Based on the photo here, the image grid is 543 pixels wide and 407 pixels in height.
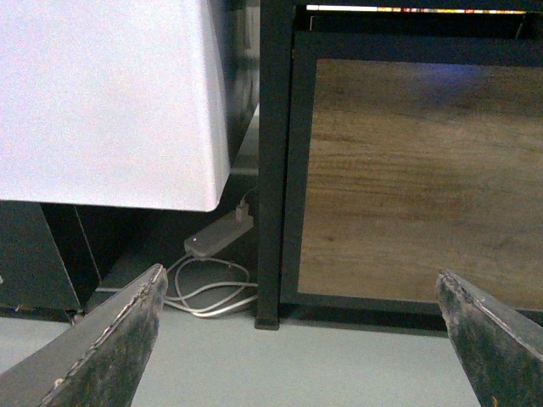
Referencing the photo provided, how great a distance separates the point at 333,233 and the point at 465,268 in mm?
228

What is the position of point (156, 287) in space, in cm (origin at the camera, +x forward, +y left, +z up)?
(9.1, 3.1, -2.1)

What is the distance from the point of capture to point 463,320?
87 millimetres

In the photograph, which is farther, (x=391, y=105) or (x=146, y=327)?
(x=391, y=105)

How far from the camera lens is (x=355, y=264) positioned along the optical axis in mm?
573

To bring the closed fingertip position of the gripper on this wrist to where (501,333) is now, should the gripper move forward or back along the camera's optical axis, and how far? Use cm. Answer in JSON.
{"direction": "back", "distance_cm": 2.7}

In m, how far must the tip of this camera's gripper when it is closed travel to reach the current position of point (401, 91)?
0.38

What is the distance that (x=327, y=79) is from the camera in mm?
412

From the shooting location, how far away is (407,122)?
0.43m

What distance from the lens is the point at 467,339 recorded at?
8.6 cm

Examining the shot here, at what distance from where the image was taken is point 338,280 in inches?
23.54

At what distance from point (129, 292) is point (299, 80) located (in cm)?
38.3

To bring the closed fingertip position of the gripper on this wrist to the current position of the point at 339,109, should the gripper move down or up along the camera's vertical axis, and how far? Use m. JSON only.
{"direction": "up", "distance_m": 0.145}

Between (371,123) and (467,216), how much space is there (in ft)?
0.70

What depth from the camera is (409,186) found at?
47.8cm

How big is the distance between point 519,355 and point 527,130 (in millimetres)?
461

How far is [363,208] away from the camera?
507 millimetres

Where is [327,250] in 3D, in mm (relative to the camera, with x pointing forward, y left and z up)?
(562, -93, -72)

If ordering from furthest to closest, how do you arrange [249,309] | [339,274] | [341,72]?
[249,309], [339,274], [341,72]

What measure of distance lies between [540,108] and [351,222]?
10.78 inches

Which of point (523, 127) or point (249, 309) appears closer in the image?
point (523, 127)

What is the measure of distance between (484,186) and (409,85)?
18.7 centimetres

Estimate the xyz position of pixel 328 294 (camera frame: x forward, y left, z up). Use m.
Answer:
(0.623, -0.106, -0.161)

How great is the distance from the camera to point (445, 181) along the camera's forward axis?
1.537 ft

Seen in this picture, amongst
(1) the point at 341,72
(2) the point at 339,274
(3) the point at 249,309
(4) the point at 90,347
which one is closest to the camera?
(4) the point at 90,347

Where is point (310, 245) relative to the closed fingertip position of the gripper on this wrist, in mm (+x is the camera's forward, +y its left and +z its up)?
(458, -57, -42)

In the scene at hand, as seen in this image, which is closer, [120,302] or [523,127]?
[120,302]
